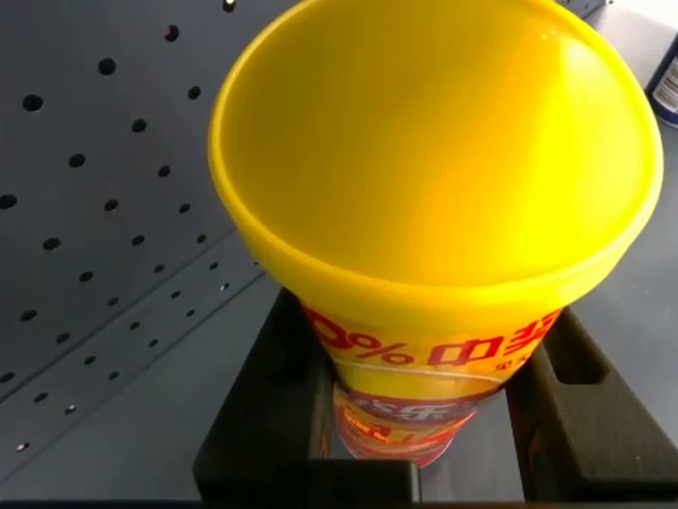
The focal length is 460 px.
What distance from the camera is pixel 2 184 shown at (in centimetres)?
16.4

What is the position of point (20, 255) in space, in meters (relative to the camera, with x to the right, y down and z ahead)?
(-0.119, 0.000, 0.184)

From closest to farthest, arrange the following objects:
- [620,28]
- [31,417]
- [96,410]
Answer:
1. [31,417]
2. [96,410]
3. [620,28]

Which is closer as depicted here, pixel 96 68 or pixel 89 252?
pixel 96 68

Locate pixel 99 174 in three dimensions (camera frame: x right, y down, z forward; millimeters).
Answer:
(-91, -31, 186)

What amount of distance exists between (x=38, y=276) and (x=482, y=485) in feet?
0.72

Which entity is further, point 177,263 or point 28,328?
point 177,263

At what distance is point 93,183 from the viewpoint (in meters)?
0.19

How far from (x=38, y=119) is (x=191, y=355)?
0.563ft

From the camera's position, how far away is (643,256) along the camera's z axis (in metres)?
0.29

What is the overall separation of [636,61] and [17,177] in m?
0.46

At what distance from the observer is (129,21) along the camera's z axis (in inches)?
6.23

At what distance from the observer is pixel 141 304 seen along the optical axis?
0.25 meters

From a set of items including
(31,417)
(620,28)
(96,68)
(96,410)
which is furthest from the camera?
(620,28)

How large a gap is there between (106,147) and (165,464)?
6.77 inches

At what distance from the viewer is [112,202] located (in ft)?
0.66

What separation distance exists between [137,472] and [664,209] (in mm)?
374

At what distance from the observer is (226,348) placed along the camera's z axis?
11.54 inches

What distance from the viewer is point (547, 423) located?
0.07 metres

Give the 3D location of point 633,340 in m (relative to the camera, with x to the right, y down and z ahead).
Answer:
(0.174, 0.050, 0.256)

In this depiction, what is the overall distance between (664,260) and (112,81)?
321 mm

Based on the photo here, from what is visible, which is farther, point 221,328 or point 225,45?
point 221,328

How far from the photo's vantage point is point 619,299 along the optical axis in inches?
10.73
